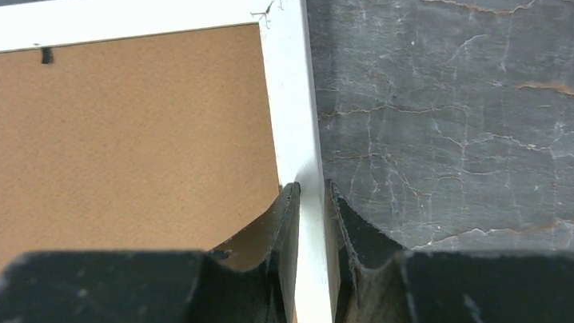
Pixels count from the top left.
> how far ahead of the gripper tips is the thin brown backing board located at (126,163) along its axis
0.7 inches
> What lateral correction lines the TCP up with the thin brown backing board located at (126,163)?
left by 3.5 inches
